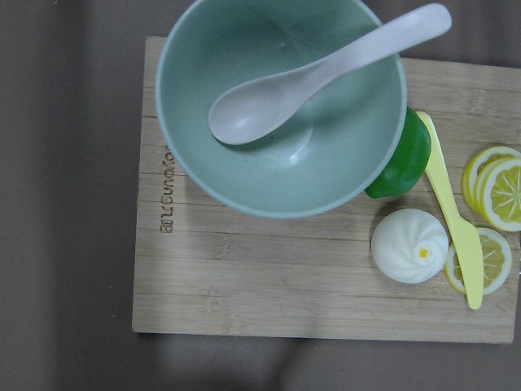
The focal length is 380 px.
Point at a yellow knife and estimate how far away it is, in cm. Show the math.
Location: (452, 221)
Edge pixels: (421, 111), (482, 296)
Size in pixels = √((482 - 421)² + (296 - 111)²) = 195 px
True size ≈ 16.5 cm
Depth = focal length × true size / size in pixels = 380 × 16.5 / 195 = 32.2 cm
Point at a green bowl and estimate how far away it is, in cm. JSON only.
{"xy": [326, 163], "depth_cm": 24.2}
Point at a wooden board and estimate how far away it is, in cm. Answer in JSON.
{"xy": [245, 278], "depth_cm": 30.9}
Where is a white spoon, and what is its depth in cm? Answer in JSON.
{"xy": [317, 77], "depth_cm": 21.9}
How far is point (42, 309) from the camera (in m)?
0.316
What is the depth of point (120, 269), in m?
0.318
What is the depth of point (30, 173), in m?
0.310
